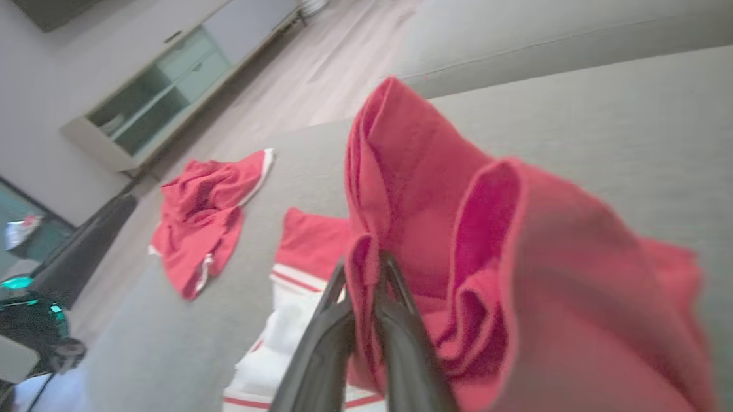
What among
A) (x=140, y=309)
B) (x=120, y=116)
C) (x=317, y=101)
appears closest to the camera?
(x=140, y=309)

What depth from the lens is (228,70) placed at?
7.754 feet

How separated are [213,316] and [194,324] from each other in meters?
0.027

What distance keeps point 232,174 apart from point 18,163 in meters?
2.056

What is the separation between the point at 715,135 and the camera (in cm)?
20.6

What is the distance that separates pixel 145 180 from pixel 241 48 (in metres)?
1.168

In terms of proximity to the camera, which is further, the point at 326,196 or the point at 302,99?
the point at 302,99

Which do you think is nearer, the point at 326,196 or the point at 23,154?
the point at 326,196

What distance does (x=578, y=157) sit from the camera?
24.1 centimetres

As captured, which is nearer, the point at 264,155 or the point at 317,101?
the point at 264,155

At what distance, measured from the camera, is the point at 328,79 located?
5.934 feet

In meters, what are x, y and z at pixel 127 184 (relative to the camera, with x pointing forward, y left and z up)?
(2.040, 1.527, 0.137)

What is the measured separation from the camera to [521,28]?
0.496 m

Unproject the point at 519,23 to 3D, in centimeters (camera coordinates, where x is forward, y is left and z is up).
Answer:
(50.3, -22.9, 27.3)

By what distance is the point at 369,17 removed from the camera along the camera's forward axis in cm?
229.0

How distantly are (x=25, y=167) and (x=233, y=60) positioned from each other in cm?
141.8

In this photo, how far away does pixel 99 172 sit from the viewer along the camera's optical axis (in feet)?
6.433

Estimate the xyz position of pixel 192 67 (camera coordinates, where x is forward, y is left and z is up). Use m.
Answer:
(2.151, 1.131, 0.899)

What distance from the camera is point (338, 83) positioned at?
1703 millimetres

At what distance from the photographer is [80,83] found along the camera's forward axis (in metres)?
1.893

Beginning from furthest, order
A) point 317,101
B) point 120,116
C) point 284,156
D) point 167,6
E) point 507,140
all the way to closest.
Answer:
point 167,6, point 120,116, point 317,101, point 284,156, point 507,140

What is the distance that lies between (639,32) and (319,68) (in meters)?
1.818

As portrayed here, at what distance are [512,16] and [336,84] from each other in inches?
51.07
